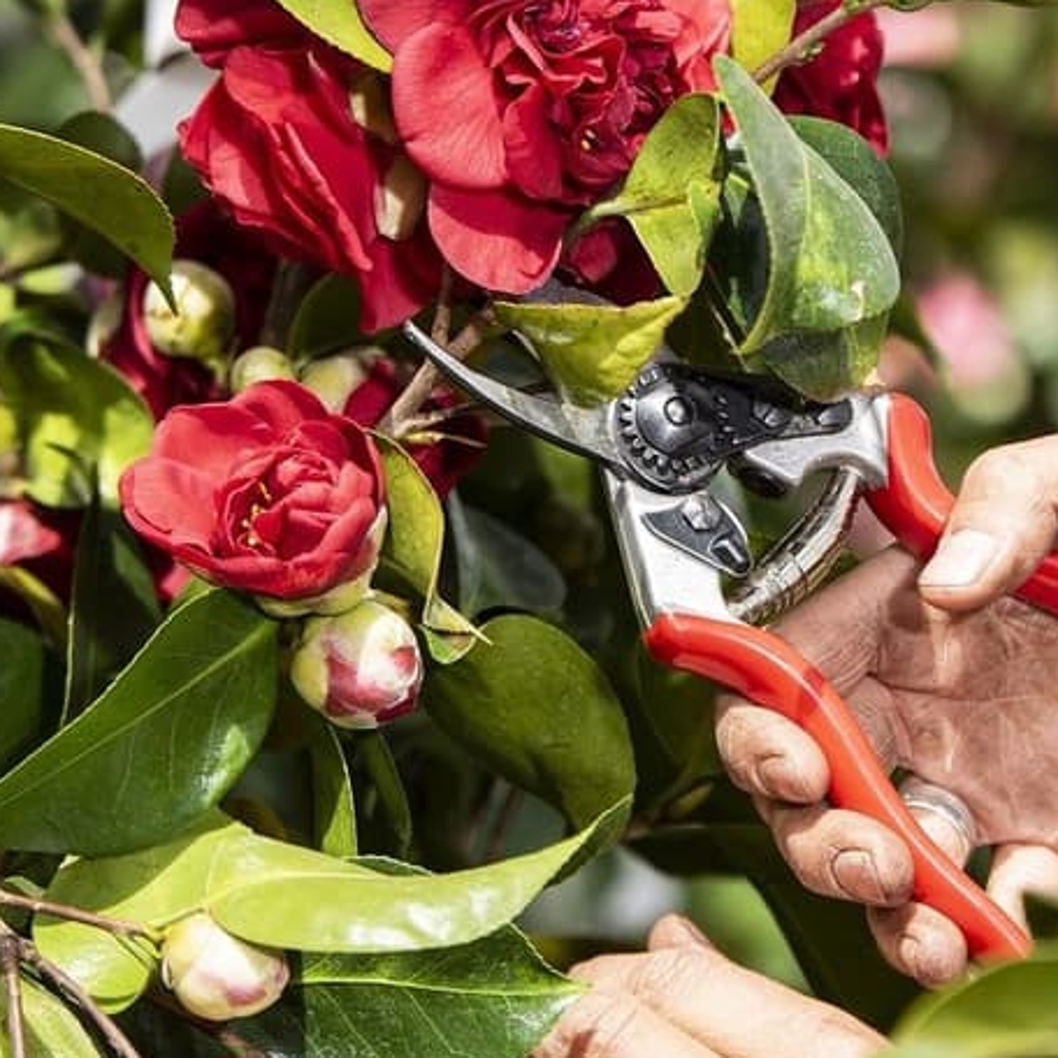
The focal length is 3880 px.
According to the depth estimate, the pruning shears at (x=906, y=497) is 847 mm from the camera.
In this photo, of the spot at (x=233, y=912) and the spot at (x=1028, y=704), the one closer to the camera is the spot at (x=233, y=912).
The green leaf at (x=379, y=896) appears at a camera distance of 710 mm.
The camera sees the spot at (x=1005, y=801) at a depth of 950 mm.
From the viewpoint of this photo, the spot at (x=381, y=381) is 804 mm away.
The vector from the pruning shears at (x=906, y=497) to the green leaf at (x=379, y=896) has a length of 185 mm.
